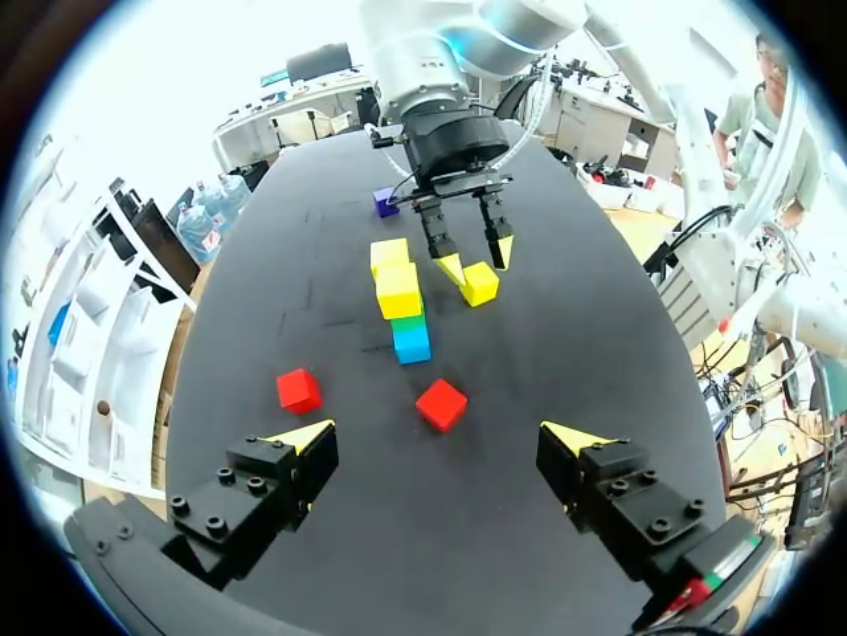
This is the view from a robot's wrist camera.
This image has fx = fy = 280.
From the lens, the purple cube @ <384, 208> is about 374 mm away.
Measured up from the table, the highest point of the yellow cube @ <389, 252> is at 90 mm.
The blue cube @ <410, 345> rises 34 mm from the table.
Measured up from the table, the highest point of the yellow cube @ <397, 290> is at 90 mm.
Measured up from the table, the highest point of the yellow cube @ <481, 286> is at 30 mm.
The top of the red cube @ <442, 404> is 30 mm above the table.
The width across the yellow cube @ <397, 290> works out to 30 mm.
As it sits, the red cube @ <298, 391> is 29 mm tall.
